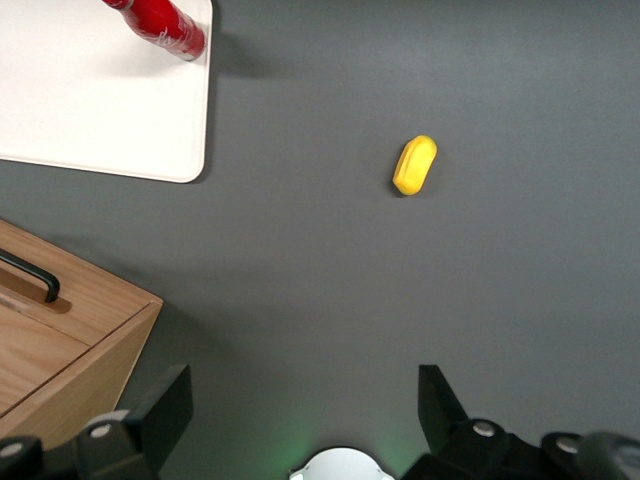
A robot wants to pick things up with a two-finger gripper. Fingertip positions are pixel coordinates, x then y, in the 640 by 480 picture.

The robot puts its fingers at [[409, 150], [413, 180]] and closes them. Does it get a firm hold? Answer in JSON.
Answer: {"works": false, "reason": "too_narrow"}

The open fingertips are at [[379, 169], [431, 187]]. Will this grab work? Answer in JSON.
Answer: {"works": true}

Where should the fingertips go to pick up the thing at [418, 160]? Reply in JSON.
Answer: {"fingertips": [[392, 157], [429, 172]]}

